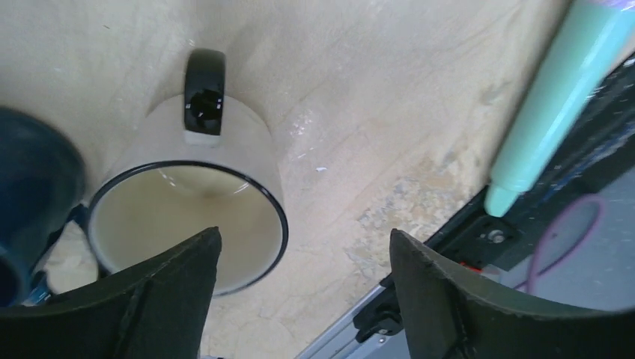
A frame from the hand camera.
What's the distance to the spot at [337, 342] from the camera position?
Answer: Somewhere near 410 millimeters.
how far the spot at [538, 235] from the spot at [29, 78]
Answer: 432 millimeters or so.
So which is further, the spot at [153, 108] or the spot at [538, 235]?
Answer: The farther one is the spot at [538, 235].
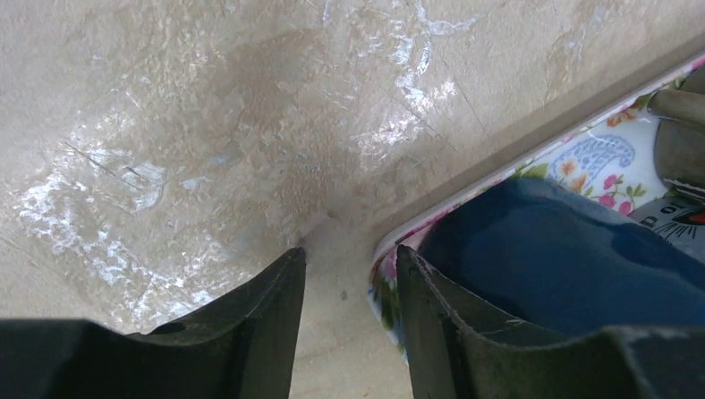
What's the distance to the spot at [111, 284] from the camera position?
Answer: Somewhere near 138 millimeters.
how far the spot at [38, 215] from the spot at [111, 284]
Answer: 33 millimeters or so.
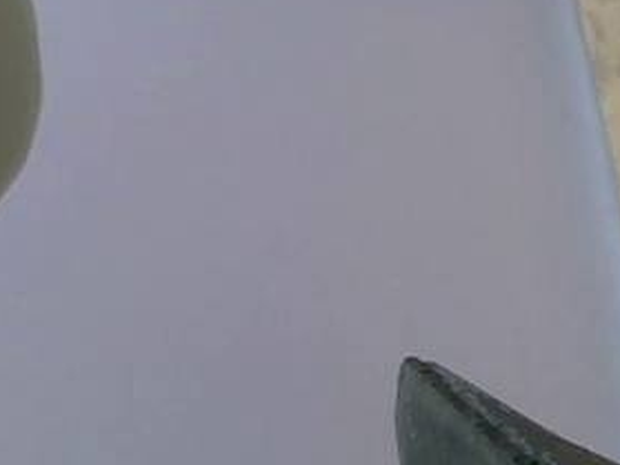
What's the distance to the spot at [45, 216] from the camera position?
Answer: Somewhere near 687 millimeters.
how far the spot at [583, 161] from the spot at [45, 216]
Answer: 425 millimeters or so.
